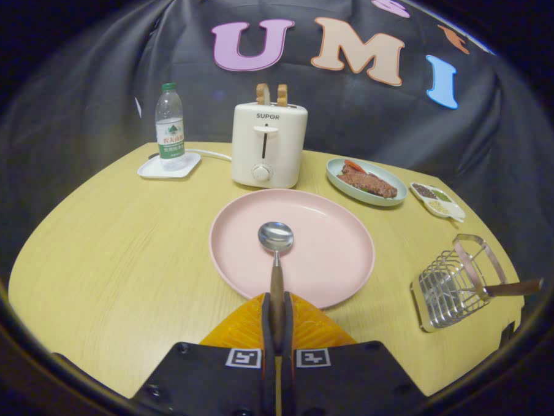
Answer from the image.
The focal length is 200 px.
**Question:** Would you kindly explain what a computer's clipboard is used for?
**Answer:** A clipboard temporarily holds copied or cut content so that it can be pasted elsewhere.

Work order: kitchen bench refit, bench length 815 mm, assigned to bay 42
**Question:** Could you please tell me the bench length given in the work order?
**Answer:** It is 815 mm.

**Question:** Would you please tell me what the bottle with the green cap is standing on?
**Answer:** The bottle is standing on a small white tray.

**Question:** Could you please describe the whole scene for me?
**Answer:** A gripper with orange fingers holds a spoon over a pink plate on a light wooden table. Around the plate are a toaster, a bottle, a dish of food, a small white divided dish and a wire basket with a handle. Behind the table hangs a dark cloth decorated with large colourful letters.

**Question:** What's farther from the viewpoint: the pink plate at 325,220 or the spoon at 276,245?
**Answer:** the pink plate

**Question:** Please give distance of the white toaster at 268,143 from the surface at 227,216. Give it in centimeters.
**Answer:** Around 15.1 cm.

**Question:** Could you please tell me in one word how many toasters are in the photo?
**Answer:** One

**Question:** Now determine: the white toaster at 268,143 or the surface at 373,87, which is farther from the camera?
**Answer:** My answer is the surface at 373,87.

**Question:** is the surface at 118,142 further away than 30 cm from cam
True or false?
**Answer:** true

